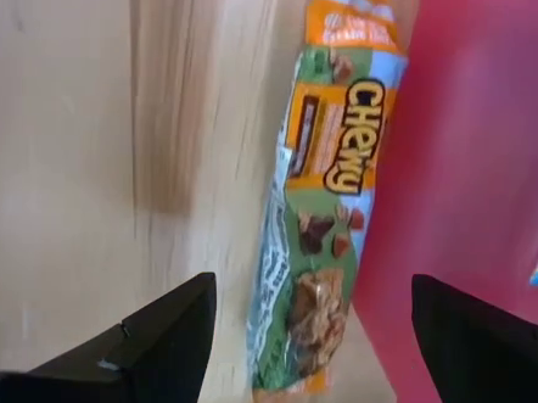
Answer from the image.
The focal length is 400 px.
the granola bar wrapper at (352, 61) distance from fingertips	61 millimetres.
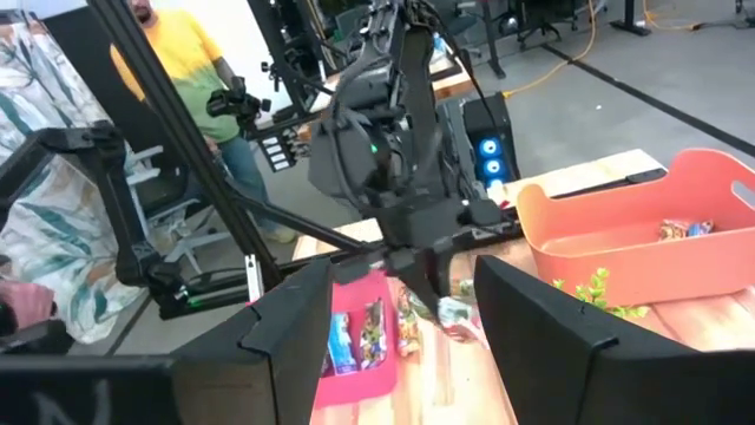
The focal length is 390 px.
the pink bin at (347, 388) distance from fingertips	447 millimetres.
